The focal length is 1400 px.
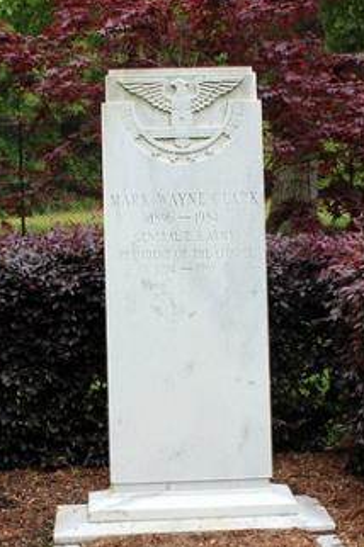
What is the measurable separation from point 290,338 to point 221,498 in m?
1.83

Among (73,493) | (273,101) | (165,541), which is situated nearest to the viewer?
(165,541)

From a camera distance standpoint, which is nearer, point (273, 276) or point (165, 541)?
point (165, 541)

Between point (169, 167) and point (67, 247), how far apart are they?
1774 millimetres

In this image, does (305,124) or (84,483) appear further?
(305,124)

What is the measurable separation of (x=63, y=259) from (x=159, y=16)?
2.91m

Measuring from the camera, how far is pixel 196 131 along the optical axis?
7.51m

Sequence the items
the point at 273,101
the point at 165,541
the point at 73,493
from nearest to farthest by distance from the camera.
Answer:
1. the point at 165,541
2. the point at 73,493
3. the point at 273,101

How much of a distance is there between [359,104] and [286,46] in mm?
738

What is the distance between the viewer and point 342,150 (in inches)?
442

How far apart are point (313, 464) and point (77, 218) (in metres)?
18.8

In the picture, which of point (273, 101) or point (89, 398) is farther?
point (273, 101)

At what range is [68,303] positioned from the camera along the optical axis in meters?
8.85

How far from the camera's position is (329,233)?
11.1 m

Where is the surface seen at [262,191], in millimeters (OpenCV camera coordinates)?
(436, -444, 7586)

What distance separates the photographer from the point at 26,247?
931 cm

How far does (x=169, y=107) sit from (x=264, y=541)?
92.1 inches

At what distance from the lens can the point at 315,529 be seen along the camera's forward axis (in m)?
7.21

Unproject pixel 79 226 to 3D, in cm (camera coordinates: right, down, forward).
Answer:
(-73, -33, 1003)

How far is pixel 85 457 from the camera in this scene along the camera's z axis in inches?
356

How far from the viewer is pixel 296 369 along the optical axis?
912cm

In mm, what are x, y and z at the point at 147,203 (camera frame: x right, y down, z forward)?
(-186, -376, 7526)

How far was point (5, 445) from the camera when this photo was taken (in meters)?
8.98
